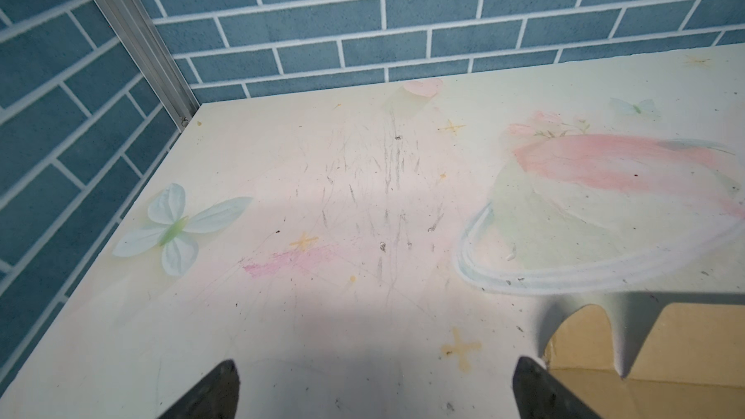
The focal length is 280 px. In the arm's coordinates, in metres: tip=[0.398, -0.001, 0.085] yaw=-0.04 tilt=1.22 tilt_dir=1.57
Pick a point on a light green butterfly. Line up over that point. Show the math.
Light green butterfly: at (176, 230)
Spot straight below the gripper: (382, 417)
Offset right in the picture ≈ -0.187 m
Offset up in the picture ≈ 0.138 m
Picture right, in the arm's axes = (cos(yaw), sin(yaw)) = (cos(-0.04), sin(-0.04)) = (0.999, -0.040)
Picture up, in the arm's axes = (-sin(yaw), cos(yaw)) = (0.040, 0.999)
Move = offset right × picture right + offset up × picture up = -0.187 × (0.999, -0.040) + 0.138 × (0.040, 0.999) = (-0.181, 0.145) m
New position = tip + move = (0.398, -0.001) + (-0.181, 0.145) = (0.217, 0.144) m
Length of the move = √((-0.181)² + 0.145²) = 0.232 m
Lined up before the move (within 0.02 m)? 0.232 ≥ 0.02, so no
